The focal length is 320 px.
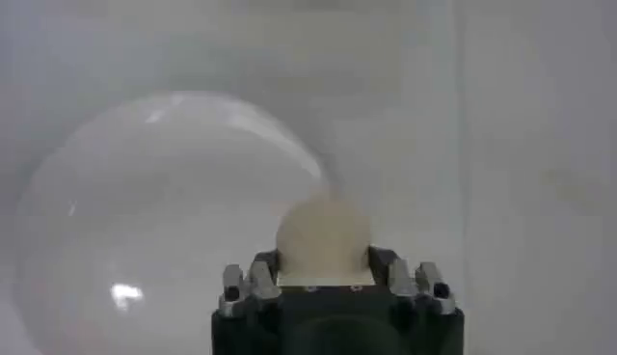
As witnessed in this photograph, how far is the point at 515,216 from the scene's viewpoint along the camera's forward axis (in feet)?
1.549

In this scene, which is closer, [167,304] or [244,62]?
[167,304]

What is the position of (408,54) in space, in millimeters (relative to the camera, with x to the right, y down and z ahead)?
(138, -180, 442)

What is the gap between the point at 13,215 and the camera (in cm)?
28.7

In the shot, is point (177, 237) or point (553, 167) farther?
point (553, 167)

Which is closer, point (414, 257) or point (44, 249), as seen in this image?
point (44, 249)

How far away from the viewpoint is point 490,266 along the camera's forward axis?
18.17 inches

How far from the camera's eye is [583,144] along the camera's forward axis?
1.664 ft

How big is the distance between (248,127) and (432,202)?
277 millimetres

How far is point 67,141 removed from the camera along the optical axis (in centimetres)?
28.4

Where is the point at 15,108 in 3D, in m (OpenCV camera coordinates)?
(-0.276, -0.069, 0.291)

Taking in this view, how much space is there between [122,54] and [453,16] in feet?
1.484

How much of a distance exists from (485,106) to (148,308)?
515mm

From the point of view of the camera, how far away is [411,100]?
44.0cm

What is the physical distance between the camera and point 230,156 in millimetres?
346

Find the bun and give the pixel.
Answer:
(323,236)

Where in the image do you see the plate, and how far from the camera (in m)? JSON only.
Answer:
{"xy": [145, 212], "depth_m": 0.319}

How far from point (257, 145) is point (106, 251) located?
0.604 ft

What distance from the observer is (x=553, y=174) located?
48.9cm
